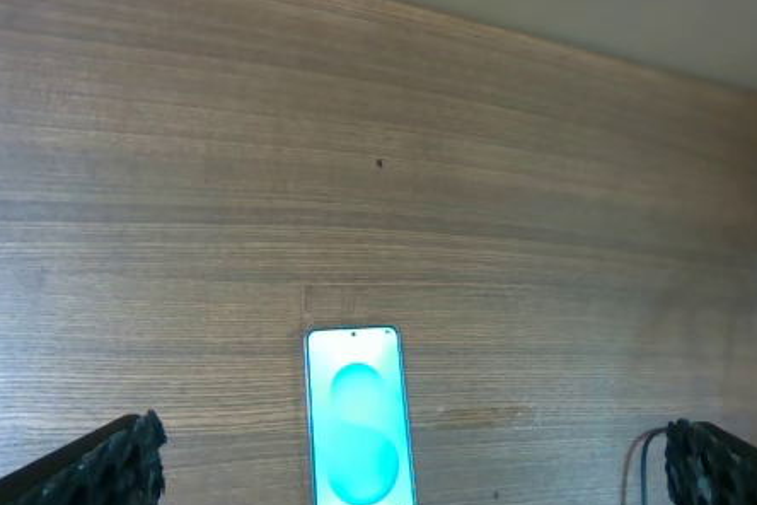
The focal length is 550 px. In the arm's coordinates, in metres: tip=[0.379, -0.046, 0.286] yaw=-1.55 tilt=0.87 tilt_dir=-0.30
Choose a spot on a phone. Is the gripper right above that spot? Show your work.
Phone: at (357, 391)
Spot straight below the gripper: (256, 452)
Offset right in the picture ≈ 0.063 m
Offset up in the picture ≈ 0.041 m
Picture right, in the arm's axes = (cos(yaw), sin(yaw)) = (cos(-1.55), sin(-1.55)) = (0.021, -1.000)
Picture up, in the arm's axes = (-sin(yaw), cos(yaw)) = (1.000, 0.021)
Move = offset right * picture right + offset up * picture up = 0.063 * (0.021, -1.000) + 0.041 * (1.000, 0.021) = (0.042, -0.062) m
Goal = tip + move = (0.379, -0.046) + (0.042, -0.062) = (0.421, -0.108) m
Distance to move = sqrt(0.042^2 + (-0.062)^2) = 0.075 m
Lined up (within 0.02 m)? 0.075 >= 0.02, so no
